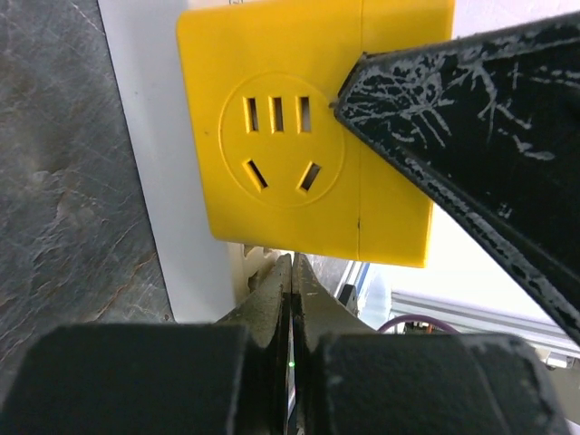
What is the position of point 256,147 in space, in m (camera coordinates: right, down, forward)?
(-0.009, -0.017, 0.083)

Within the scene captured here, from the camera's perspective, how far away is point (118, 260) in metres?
0.113

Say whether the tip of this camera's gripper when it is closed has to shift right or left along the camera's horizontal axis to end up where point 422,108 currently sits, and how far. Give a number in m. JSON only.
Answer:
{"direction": "right", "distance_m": 0.023}

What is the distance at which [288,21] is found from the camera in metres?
0.069

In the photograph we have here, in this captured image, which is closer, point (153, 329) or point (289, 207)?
point (153, 329)

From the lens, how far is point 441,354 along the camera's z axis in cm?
3.2

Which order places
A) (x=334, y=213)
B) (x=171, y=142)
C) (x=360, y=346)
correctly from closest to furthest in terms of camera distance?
(x=360, y=346), (x=334, y=213), (x=171, y=142)

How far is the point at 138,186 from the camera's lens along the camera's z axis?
0.384ft

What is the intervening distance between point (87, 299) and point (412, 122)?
0.334 feet

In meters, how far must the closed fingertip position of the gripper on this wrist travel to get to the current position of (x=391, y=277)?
0.525

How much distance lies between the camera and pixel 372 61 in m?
0.061

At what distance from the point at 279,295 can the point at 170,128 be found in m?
0.057

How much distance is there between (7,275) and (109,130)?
47mm

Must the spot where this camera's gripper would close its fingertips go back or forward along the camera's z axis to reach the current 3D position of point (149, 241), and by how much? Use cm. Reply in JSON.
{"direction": "back", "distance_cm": 2.5}

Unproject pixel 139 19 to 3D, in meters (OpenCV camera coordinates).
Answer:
(-0.041, -0.053, 0.093)

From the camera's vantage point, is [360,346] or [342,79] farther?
[342,79]

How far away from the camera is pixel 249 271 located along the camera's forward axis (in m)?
0.120

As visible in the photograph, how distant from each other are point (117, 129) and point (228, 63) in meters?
0.050

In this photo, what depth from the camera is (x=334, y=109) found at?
6.7cm

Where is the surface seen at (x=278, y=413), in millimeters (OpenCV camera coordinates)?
(-3, 38, 68)

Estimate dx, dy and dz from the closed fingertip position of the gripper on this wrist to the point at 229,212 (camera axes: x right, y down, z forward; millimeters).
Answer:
(-15, -20, -56)

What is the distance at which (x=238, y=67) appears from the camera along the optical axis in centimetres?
7.7

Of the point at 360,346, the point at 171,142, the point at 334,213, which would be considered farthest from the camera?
the point at 171,142

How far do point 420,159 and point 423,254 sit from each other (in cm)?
2.6

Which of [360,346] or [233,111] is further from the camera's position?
[233,111]

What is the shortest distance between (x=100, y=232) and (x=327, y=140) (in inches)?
2.97

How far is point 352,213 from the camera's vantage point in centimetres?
8.0
